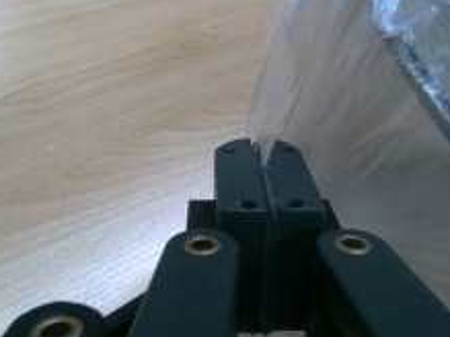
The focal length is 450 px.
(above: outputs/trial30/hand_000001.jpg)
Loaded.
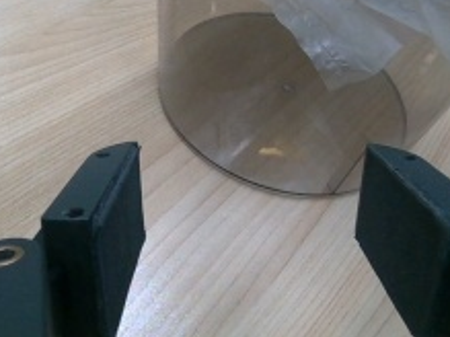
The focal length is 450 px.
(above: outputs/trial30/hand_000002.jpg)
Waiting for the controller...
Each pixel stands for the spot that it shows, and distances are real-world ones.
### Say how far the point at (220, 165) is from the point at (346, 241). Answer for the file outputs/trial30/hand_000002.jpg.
6.6 cm

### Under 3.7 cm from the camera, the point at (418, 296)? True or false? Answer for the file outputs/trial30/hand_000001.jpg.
False

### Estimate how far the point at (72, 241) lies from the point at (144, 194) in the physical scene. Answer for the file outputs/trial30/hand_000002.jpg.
Close to 12.1 cm.

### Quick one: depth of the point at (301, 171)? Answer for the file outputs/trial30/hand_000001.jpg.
10.2 cm or so.

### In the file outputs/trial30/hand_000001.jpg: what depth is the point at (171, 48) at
It's roughly 29.7 cm from the lens.

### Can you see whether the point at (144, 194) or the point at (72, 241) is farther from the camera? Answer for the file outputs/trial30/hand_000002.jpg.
That would be the point at (144, 194).

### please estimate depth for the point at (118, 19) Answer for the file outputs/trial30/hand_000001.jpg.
Close to 29.7 cm.

